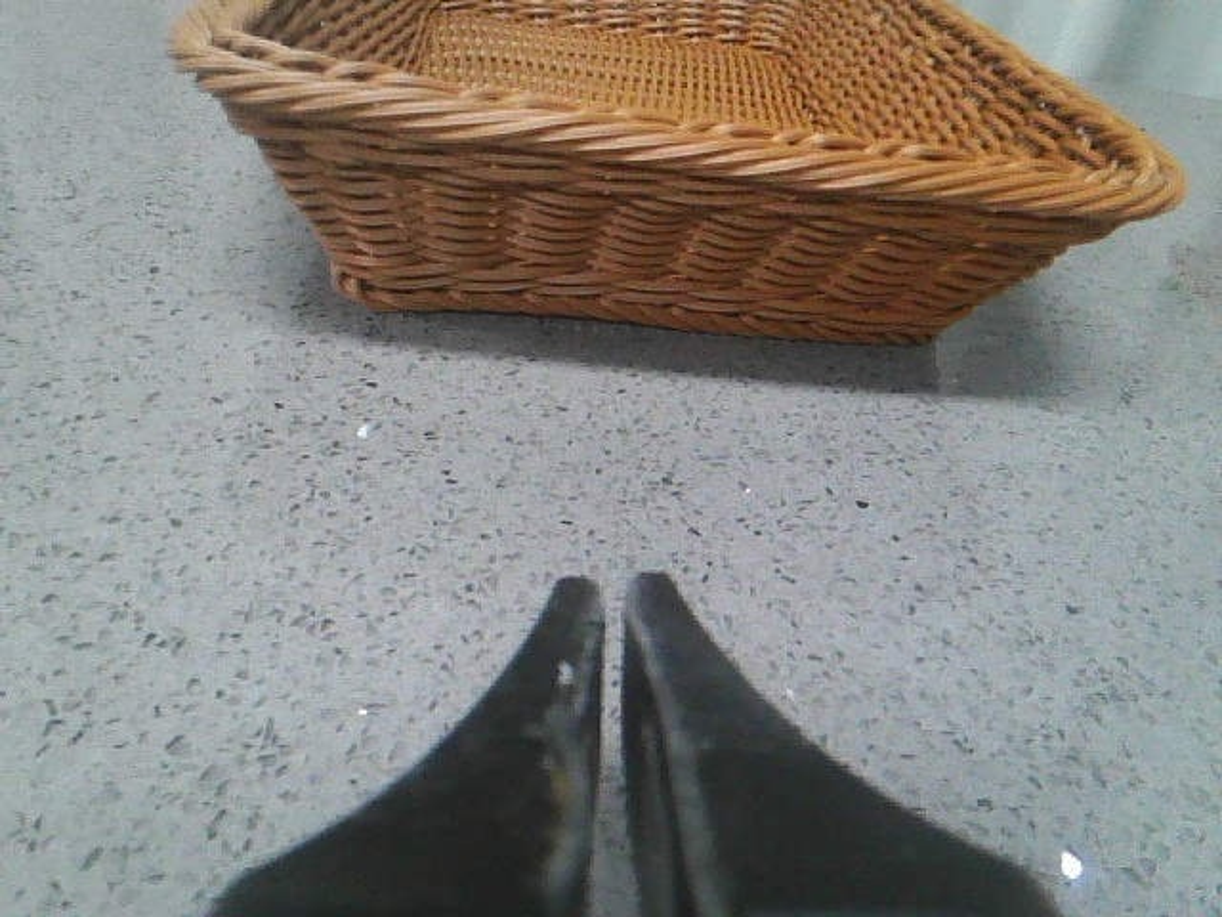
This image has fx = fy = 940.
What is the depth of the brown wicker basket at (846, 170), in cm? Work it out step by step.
Physical size ≈ 21.2 cm
Edges: (275, 170), (1179, 170)
Size in the image = 1179 − 275 = 904 px
Distance = focal length × physical size ÷ size in the image = 940 × 21.2 ÷ 904 = 22.0 cm
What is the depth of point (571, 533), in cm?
19.2
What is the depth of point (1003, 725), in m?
0.17
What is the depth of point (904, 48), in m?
0.36
